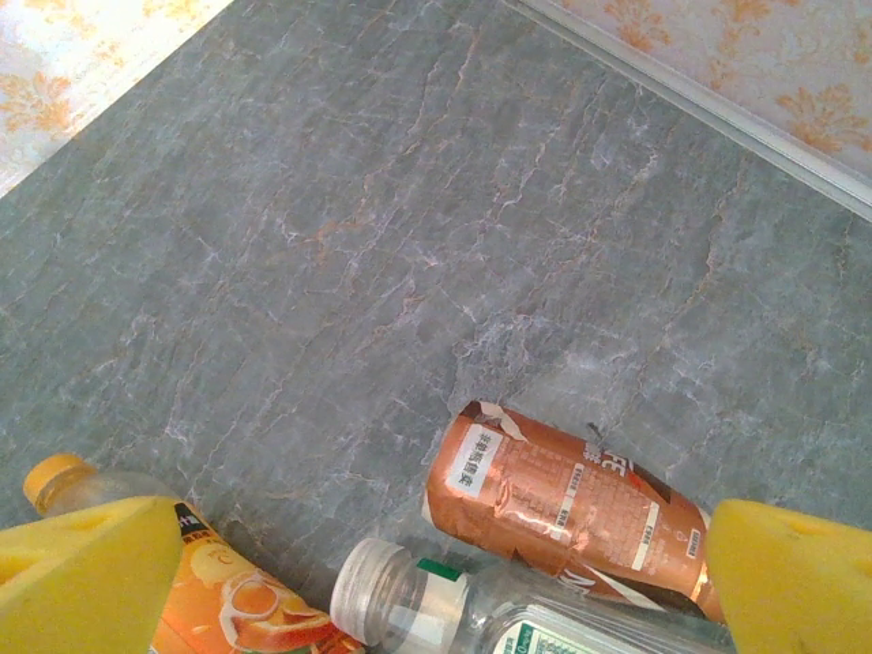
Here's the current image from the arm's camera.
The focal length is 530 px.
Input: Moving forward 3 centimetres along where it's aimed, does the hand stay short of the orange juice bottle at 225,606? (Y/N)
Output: Y
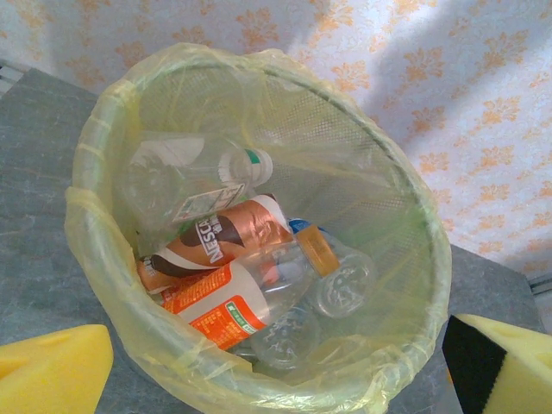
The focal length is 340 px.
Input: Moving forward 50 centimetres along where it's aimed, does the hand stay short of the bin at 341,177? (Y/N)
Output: N
